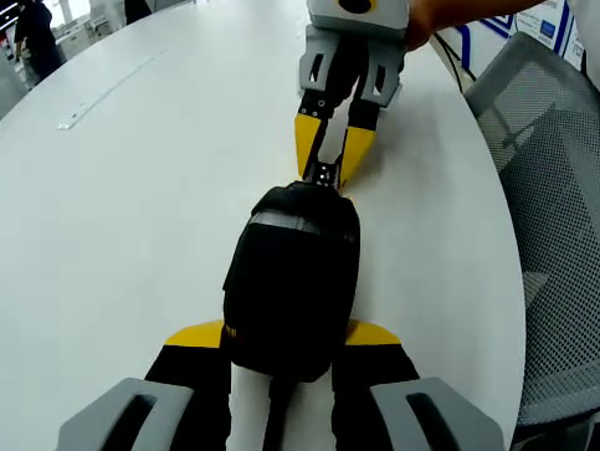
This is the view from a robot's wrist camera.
Of the two, the surface at (247, 21) and the surface at (509, 126), the one nearest the camera is the surface at (509, 126).
Of the two, the surface at (236, 106) and the surface at (281, 229), the one nearest the camera is the surface at (281, 229).
Of the two, the surface at (235, 65) and the surface at (493, 250), the one nearest the camera is the surface at (493, 250).
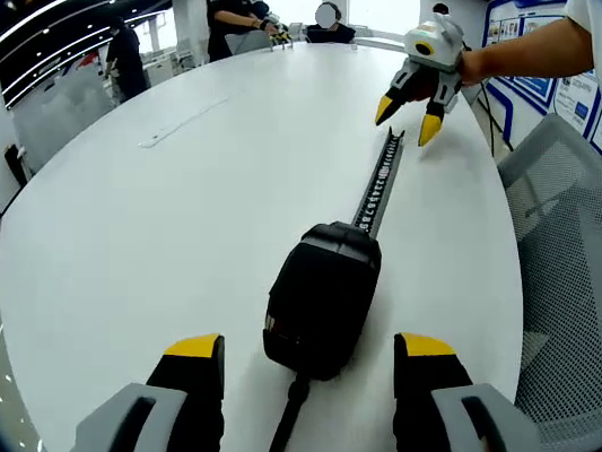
Of the two, the surface at (212, 60) and the surface at (208, 210), the one nearest the camera is the surface at (208, 210).
Of the two, the case seen at (325, 298) and the surface at (430, 167), the one nearest the camera is the case seen at (325, 298).
Of the two, the surface at (408, 131) and the surface at (481, 77), the one nearest the camera is the surface at (481, 77).
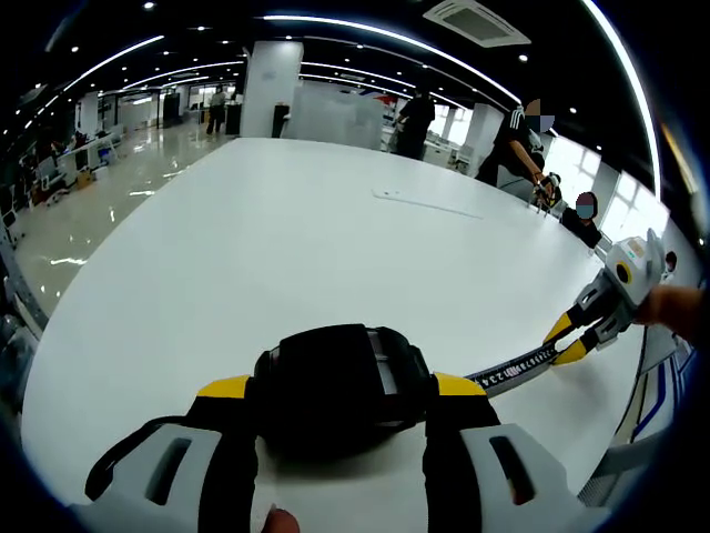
Of the two, the surface at (322, 73) and the tape case seen at (340, 384), the one nearest the camera is the tape case seen at (340, 384).
Of the two, the surface at (388, 470) and the surface at (504, 342), the one nearest the camera is the surface at (388, 470).
Of the two, the surface at (170, 338) and the surface at (254, 119), the one nearest the camera is the surface at (170, 338).
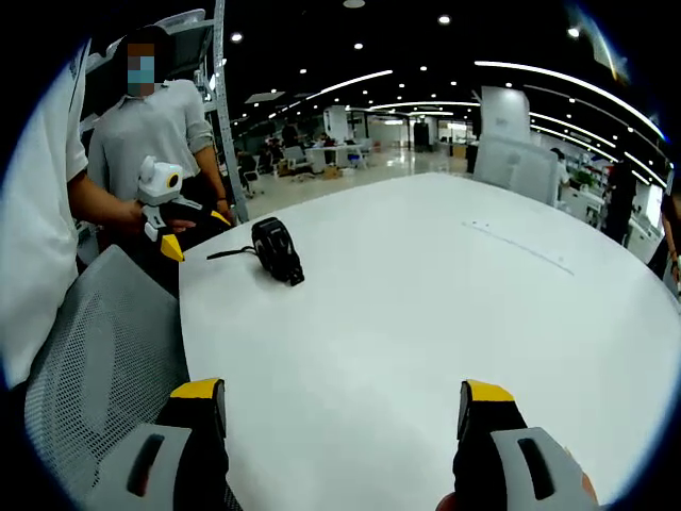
Of the two, the surface at (273, 384) and the surface at (208, 307), the one nearest the camera is the surface at (273, 384).
Of the two, the surface at (322, 106) and the surface at (219, 363), the one nearest the camera is the surface at (219, 363).
Of the two, the surface at (507, 320) and the surface at (419, 253), the one nearest the camera is the surface at (507, 320).
